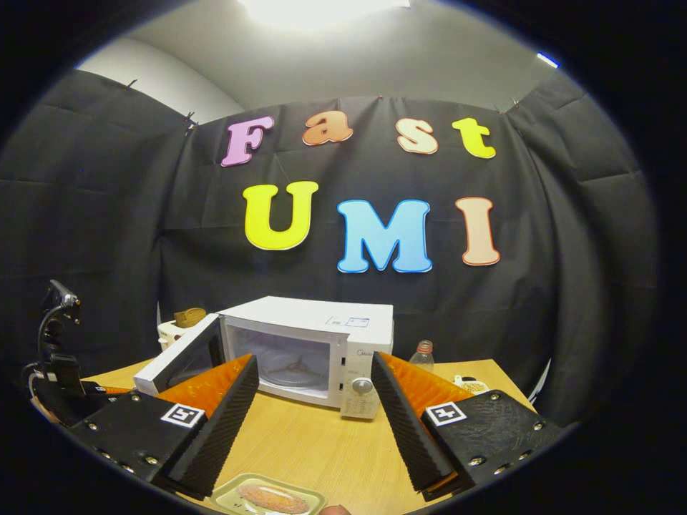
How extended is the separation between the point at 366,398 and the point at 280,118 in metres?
1.421

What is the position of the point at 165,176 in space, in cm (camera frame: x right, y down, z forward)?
(-95.8, -52.7, 91.9)

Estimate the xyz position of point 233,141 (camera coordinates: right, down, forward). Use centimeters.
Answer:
(-57.9, -74.0, 101.9)

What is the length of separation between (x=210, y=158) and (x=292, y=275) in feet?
2.869

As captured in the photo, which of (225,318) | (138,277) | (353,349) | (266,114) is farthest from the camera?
(266,114)

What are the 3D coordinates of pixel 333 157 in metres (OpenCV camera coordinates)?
(-0.031, -0.516, 0.956)

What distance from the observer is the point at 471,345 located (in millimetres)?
739

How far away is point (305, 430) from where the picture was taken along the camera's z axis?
0.349 metres

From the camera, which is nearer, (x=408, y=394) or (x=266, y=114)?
(x=408, y=394)

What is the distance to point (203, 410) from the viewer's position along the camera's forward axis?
0.196 ft

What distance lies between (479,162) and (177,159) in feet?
5.239

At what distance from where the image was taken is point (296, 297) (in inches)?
35.30

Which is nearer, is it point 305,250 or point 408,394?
point 408,394

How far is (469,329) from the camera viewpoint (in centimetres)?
75.3

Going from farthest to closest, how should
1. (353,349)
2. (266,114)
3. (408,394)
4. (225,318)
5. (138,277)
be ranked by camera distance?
(266,114) > (138,277) > (225,318) > (353,349) > (408,394)

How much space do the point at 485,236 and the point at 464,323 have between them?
38.7 centimetres

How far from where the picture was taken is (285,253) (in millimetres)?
926

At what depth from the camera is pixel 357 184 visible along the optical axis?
0.921 m

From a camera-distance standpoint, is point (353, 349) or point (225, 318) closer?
point (353, 349)

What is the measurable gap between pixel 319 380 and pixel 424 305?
1.620 ft

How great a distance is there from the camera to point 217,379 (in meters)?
0.096

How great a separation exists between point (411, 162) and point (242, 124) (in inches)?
37.93

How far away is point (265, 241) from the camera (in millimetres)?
932
